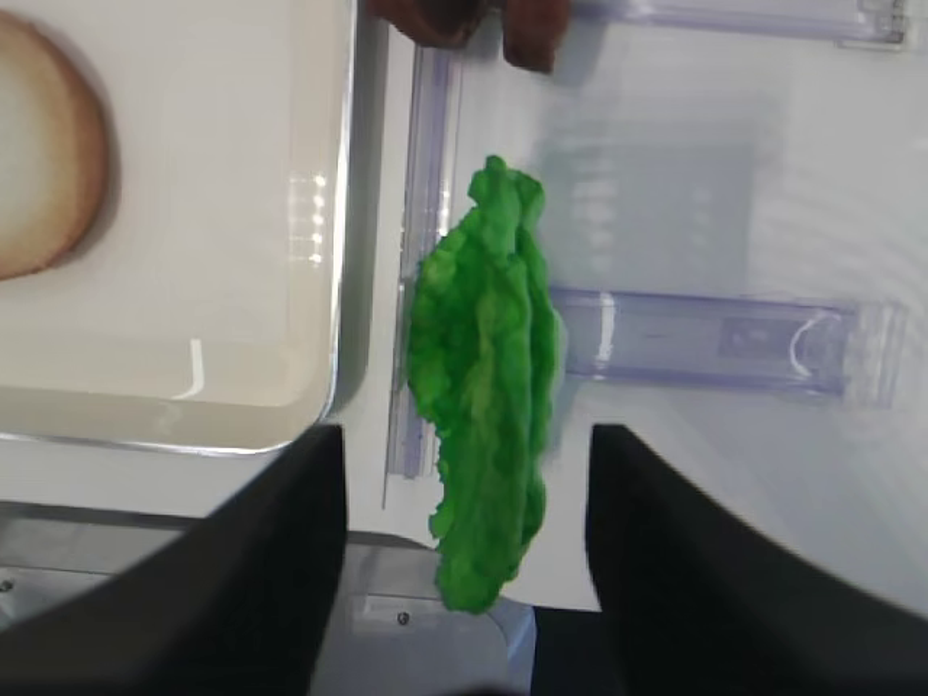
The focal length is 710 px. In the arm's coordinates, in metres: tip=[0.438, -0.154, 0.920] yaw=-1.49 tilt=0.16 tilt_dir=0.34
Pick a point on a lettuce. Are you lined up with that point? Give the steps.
Lettuce: at (486, 393)
Spot straight below the gripper: (473, 386)
Gap right in the picture ≈ 0.003 m
Gap up in the picture ≈ -0.001 m
Picture right, in the arm's axes = (cos(yaw), sin(yaw)) = (cos(-1.49), sin(-1.49)) = (0.081, -0.997)
Picture up, in the arm's axes = (-sin(yaw), cos(yaw)) = (0.997, 0.081)
Move = gap right · picture right + gap up · picture up = 0.003 · (0.081, -0.997) + (-0.001) · (0.997, 0.081) = (-0.001, -0.003) m
Target = tip + move = (0.438, -0.154) + (-0.001, -0.003) = (0.437, -0.157) m
Length of the move = √((-0.001)² + (-0.003)²) = 0.003 m
Lined up (within 0.02 m)? 0.003 < 0.02, so yes
